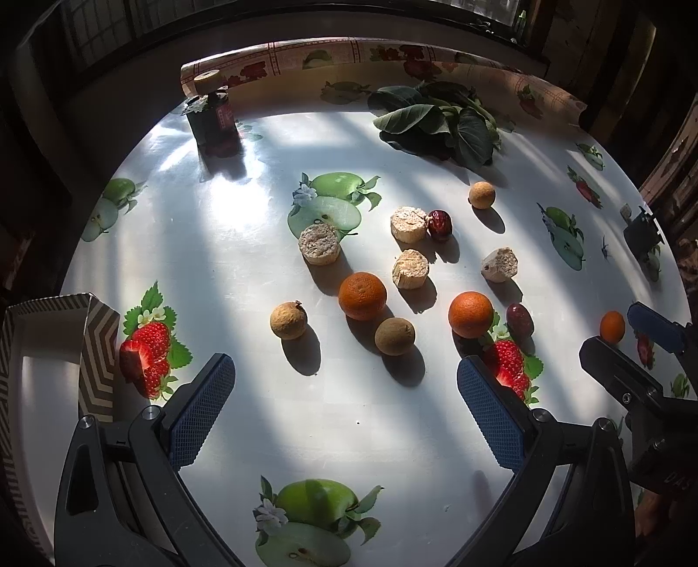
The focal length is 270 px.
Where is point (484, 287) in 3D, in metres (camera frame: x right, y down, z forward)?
(0.111, 0.002, 0.196)

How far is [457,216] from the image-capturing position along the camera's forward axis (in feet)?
0.746

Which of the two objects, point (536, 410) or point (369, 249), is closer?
point (536, 410)

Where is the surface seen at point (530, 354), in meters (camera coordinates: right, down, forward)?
(0.146, 0.055, 0.172)

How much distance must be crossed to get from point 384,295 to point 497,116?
1.409 ft

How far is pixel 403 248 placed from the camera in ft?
0.685

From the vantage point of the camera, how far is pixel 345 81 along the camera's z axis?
0.356m

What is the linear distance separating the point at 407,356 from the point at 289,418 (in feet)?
0.284

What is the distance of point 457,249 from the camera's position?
21.1 centimetres

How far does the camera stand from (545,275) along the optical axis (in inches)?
8.05

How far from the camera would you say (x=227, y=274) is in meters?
0.195

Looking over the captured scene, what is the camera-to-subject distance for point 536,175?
0.905 ft

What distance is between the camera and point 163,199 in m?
0.231

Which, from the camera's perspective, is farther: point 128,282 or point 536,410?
point 128,282

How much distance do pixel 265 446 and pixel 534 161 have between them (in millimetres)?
461

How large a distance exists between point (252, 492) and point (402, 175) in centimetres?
29.4

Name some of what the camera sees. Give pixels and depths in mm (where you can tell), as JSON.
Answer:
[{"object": "striped box", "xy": [56, 349]}, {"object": "round worktop", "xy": [243, 435], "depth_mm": 143}, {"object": "dark jar", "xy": [213, 118], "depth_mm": 245}]

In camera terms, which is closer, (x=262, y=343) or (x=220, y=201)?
(x=262, y=343)
